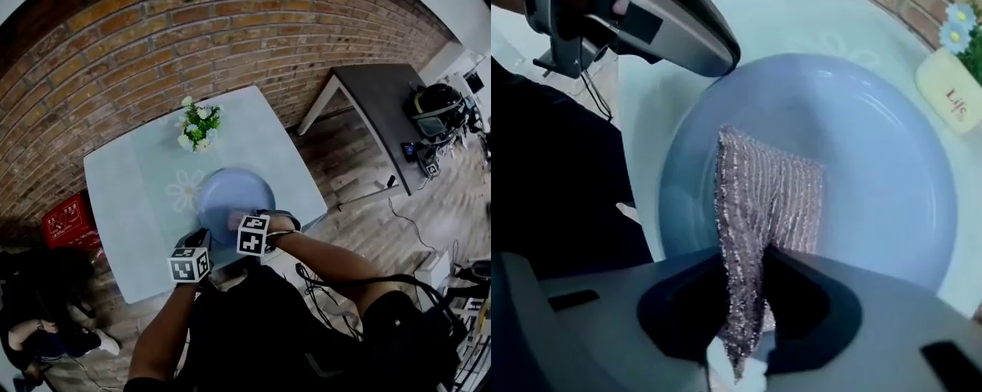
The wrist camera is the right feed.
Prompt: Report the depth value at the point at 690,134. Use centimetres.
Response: Roughly 11.4 centimetres

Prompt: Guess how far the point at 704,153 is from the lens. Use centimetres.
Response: Roughly 12.2 centimetres

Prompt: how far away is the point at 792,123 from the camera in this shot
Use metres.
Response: Roughly 0.133 metres

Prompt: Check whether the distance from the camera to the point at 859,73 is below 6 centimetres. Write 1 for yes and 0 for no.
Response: 0

